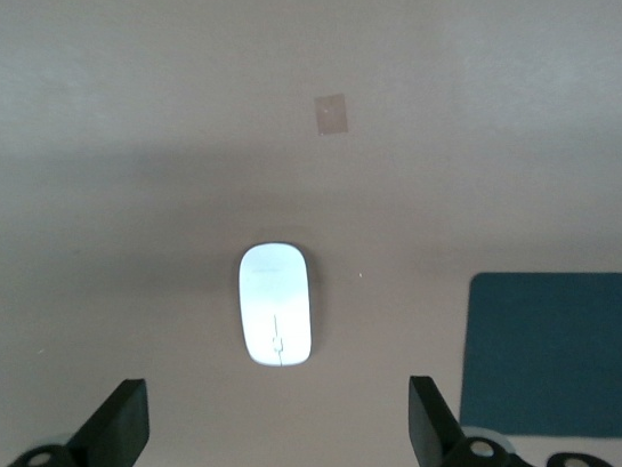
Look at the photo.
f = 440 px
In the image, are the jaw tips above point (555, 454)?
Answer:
yes
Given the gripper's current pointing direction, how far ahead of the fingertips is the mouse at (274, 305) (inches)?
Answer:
8.2 in
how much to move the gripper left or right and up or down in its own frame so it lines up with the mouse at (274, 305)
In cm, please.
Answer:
left: 1.9 cm; down: 3.0 cm
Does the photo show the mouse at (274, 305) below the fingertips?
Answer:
no
